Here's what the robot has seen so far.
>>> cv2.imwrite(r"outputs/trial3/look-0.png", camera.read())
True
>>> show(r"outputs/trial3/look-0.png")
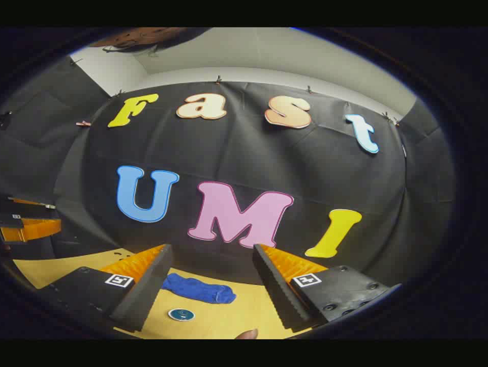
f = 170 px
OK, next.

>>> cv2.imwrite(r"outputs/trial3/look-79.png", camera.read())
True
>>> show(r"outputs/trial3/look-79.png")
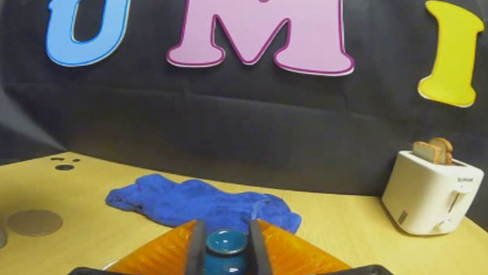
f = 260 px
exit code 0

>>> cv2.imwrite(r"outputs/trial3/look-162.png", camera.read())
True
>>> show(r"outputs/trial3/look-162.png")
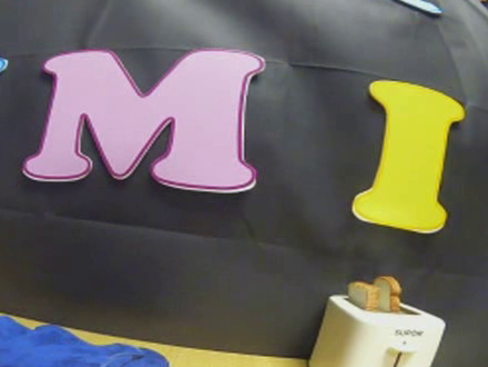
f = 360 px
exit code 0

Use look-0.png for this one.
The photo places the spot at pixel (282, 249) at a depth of 62.4 centimeters.
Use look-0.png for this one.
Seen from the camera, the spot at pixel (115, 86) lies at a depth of 111.5 centimeters.
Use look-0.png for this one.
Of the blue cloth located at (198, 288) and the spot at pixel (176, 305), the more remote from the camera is the blue cloth located at (198, 288).
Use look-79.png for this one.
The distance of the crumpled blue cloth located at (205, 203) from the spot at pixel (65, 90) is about 55.1 centimeters.
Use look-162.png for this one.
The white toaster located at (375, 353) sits 34.2 centimeters from the camera.
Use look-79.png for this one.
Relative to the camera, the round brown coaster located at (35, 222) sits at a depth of 27.6 centimeters.
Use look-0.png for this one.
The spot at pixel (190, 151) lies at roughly 70.5 centimeters from the camera.
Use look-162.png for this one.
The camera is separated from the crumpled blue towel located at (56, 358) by 36.9 centimeters.
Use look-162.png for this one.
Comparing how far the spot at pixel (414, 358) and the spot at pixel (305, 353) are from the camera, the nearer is the spot at pixel (414, 358).
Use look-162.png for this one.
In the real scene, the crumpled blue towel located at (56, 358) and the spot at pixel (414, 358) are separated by 47.0 centimeters, point to point.
